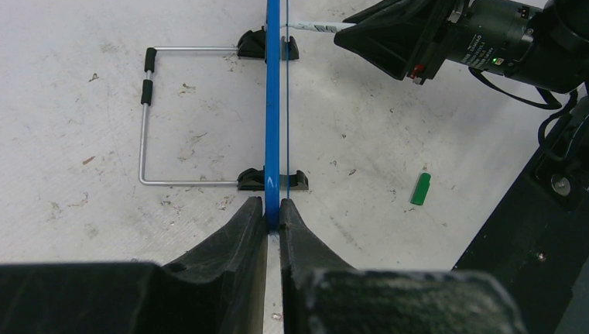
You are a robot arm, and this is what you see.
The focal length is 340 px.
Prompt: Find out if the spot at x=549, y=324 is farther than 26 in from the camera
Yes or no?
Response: no

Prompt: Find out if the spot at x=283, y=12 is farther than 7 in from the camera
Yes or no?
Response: yes

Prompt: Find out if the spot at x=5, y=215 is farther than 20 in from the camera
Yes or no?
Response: no

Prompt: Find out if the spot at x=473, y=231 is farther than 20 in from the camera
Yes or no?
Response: no

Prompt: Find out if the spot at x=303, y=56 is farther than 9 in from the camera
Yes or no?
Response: yes

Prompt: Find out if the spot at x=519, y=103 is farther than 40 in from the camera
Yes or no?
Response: no

